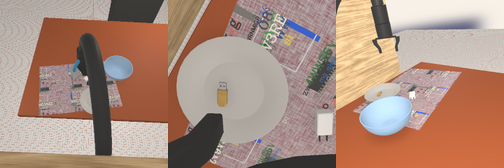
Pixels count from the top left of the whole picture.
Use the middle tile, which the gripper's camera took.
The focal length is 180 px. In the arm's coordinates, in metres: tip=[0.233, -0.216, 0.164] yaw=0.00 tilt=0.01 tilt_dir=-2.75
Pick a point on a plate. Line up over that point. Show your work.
Plate: at (245, 87)
Where the gripper would land: (273, 67)
Error right in the picture ≈ -0.046 m
Error up in the picture ≈ -0.035 m
Picture right, in the arm's axes = (cos(yaw), sin(yaw)) = (cos(0.00), sin(0.00)) = (1.000, 0.000)
Picture up, in the arm's axes = (-sin(yaw), cos(yaw)) = (0.000, 1.000)
Move = error right × picture right + error up × picture up = -0.046 × (1.000, 0.000) + (-0.035) × (0.000, 1.000) = (-0.046, -0.035) m
Goal = tip + move = (0.233, -0.216) + (-0.046, -0.035) = (0.187, -0.251) m
Length of the move = √((-0.046)² + (-0.035)²) = 0.058 m
Lined up already (within 0.02 m)? 0.058 ≥ 0.02, so no
